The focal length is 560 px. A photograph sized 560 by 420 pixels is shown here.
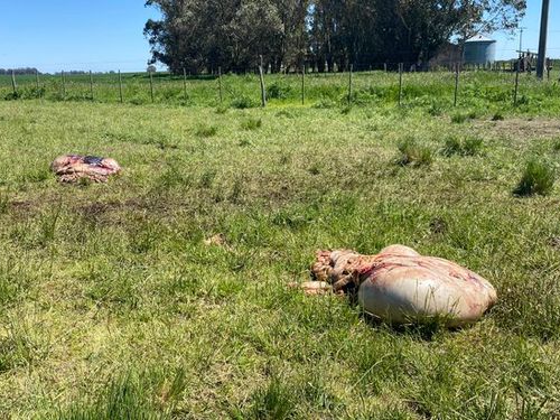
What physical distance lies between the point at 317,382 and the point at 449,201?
3949mm

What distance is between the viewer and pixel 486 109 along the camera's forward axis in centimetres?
1635

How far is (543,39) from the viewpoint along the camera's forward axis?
25.9 metres

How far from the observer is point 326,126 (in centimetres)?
1327

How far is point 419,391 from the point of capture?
2758 mm

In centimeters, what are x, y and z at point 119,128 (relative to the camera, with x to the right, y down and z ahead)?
(-384, -196, 1340)

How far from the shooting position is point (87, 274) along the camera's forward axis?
4285mm

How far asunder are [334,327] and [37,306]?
78.6 inches

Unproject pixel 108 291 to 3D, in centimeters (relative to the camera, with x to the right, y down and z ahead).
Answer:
(-121, 58, 395)

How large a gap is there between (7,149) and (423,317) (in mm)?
9231

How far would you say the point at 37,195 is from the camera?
6.93 meters

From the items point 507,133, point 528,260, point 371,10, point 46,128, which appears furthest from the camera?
point 371,10

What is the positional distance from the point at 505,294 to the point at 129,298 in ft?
8.29

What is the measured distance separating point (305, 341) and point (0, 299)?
2090 millimetres

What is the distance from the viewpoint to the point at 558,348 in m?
3.14

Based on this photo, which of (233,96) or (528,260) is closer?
(528,260)

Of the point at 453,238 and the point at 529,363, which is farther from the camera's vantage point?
the point at 453,238

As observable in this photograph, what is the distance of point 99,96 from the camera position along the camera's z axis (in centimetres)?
2639

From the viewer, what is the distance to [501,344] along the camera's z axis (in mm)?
3196

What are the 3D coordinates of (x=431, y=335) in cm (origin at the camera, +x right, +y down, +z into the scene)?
(89, 74, 331)

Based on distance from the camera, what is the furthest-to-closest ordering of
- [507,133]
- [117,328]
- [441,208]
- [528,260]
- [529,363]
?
[507,133]
[441,208]
[528,260]
[117,328]
[529,363]

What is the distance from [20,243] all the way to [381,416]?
380 centimetres
